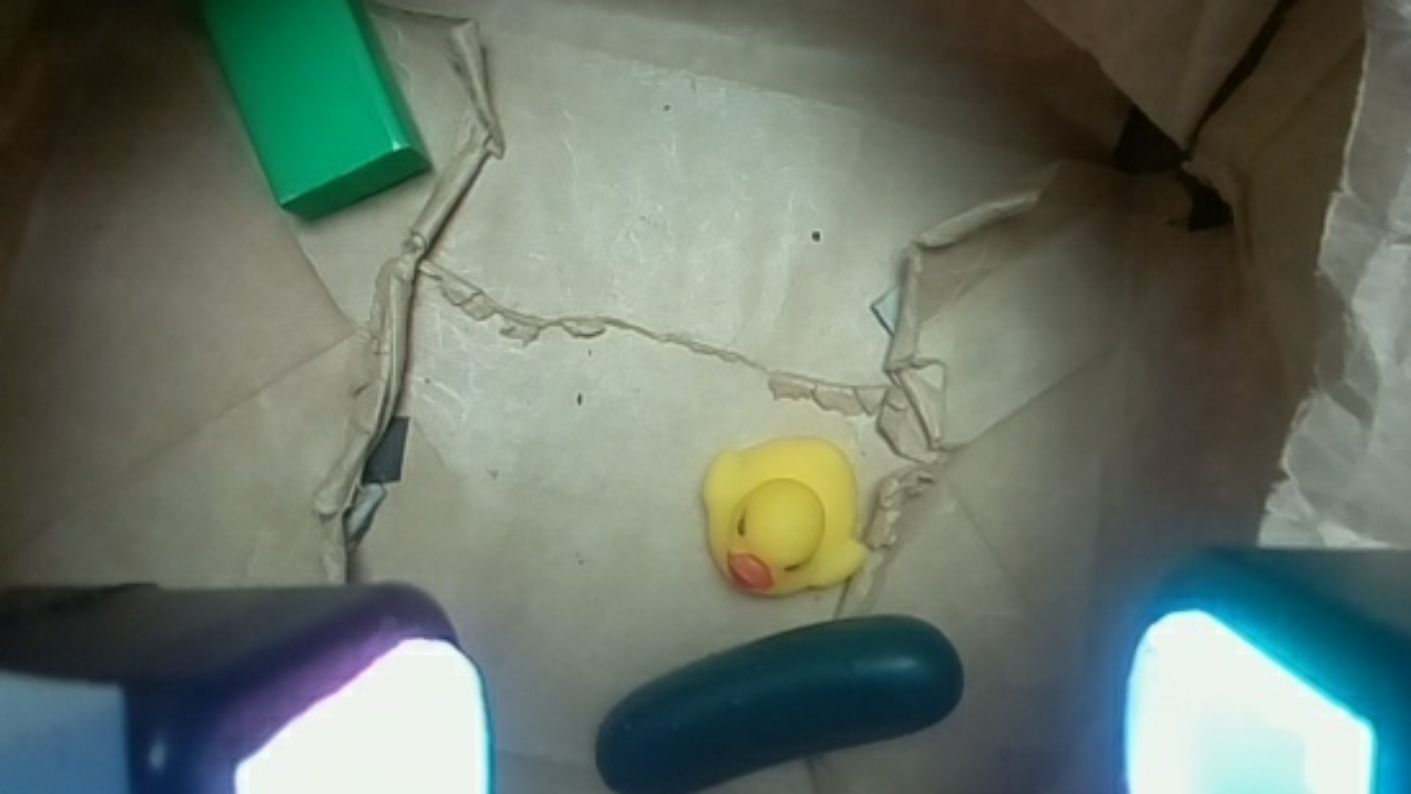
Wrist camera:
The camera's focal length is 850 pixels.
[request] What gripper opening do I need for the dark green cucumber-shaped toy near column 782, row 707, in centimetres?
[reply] 2.3 cm wide.
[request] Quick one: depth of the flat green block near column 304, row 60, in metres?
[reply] 0.170 m or so.
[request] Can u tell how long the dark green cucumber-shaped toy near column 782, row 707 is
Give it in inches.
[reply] Best guess, 2.8 in.
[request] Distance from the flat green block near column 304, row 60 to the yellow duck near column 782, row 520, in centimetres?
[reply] Close to 13.4 cm.
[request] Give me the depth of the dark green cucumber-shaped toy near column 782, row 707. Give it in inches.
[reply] 6.2 in, roughly.
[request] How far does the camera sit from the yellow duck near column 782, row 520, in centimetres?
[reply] 16.1 cm.
